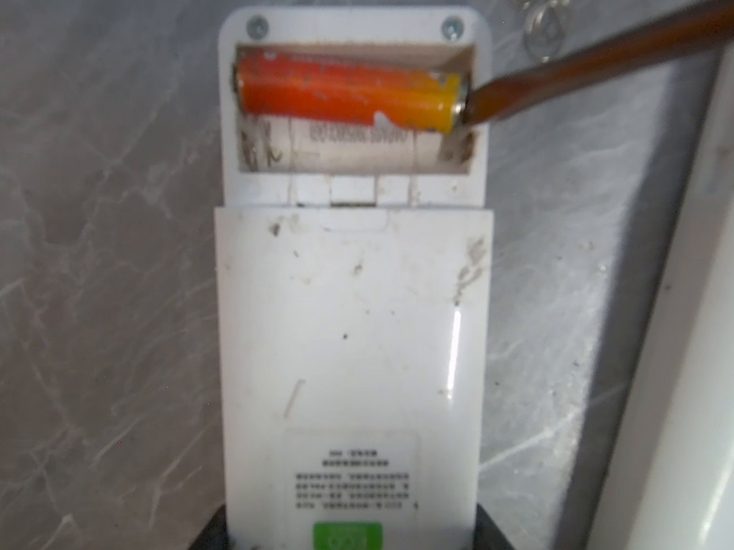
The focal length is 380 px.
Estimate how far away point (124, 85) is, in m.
0.094
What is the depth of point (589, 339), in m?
0.087
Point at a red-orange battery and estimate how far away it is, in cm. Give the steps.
Position in the image: (287, 85)
Endpoints: (235, 79), (464, 102)
Apparent size = √((464 − 235)² + (102 − 79)²) = 230 px
True size ≈ 4.4 cm
Distance from the camera = focal length × true size / apparent size = 380 × 4.4 / 230 = 7.3 cm
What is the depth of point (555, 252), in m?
0.085
